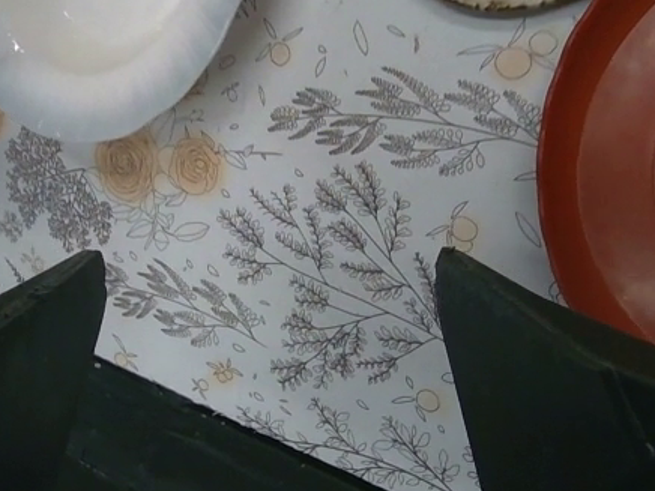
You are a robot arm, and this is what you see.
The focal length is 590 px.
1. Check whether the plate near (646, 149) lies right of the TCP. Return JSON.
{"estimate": true}
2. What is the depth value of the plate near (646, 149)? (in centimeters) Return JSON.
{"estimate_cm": 17.8}
